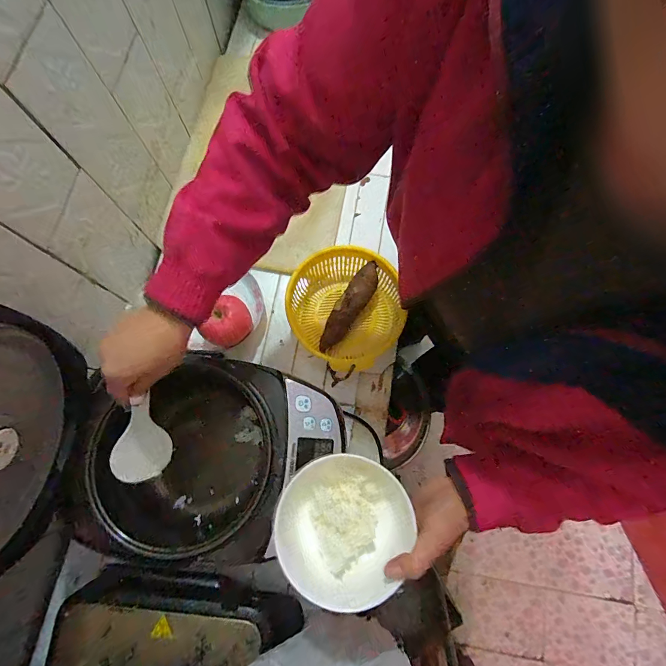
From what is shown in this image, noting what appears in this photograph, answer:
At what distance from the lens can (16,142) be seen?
0.414 meters

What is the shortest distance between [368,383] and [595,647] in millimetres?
1306

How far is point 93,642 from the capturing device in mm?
482

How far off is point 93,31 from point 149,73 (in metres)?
0.108

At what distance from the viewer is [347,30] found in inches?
11.41

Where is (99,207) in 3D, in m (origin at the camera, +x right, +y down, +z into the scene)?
(-0.353, -0.189, 0.554)

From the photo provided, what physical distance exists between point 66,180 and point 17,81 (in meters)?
0.113

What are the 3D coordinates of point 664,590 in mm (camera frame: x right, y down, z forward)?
(936, 726, 1038)

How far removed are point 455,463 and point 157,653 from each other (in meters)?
0.444

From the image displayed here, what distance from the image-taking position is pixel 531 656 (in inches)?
46.24

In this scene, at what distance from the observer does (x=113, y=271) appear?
601mm

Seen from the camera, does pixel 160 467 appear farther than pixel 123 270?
No

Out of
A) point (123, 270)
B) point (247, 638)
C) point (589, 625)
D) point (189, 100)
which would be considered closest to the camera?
point (247, 638)

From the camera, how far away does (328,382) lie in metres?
0.659

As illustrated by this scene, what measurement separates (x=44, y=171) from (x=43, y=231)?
0.238 ft

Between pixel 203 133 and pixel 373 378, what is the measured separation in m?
0.629

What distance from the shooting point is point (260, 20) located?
0.820 meters

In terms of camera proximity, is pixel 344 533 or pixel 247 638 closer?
pixel 344 533

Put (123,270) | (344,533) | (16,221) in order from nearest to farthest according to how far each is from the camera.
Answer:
(344,533) < (16,221) < (123,270)

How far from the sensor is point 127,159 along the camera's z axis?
600 millimetres

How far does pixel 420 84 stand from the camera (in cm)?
33.6

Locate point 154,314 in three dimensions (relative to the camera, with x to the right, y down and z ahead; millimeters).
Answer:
(-176, -19, 362)

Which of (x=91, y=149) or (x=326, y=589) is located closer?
(x=326, y=589)
